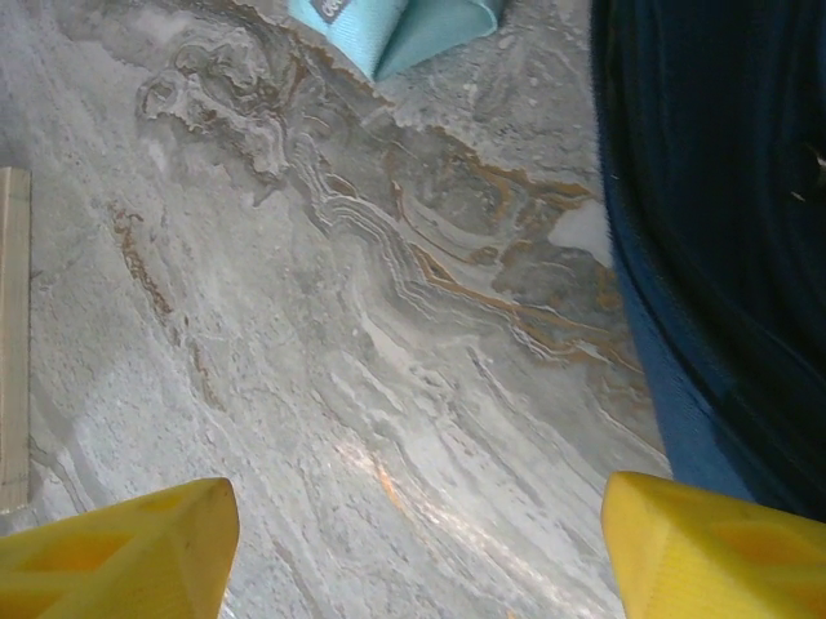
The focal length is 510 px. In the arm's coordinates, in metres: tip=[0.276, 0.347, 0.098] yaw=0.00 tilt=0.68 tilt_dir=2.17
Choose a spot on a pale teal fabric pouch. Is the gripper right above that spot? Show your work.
Pale teal fabric pouch: at (385, 35)
Spot straight below the gripper: (521, 439)
Offset right in the picture ≈ -0.028 m
Offset up in the picture ≈ 0.128 m
Picture right, in the arm's axes = (cos(yaw), sin(yaw)) = (cos(0.00), sin(0.00)) = (1.000, 0.000)
Picture up, in the arm's axes = (-sin(yaw), cos(yaw)) = (0.000, 1.000)
Move = offset right · picture right + offset up · picture up = -0.028 · (1.000, 0.000) + 0.128 · (0.000, 1.000) = (-0.028, 0.128) m
New position = tip + move = (0.276, 0.347) + (-0.028, 0.128) = (0.248, 0.475) m
Length of the move = √((-0.028)² + 0.128²) = 0.131 m
Lined up (within 0.02 m)? 0.131 ≥ 0.02, so no
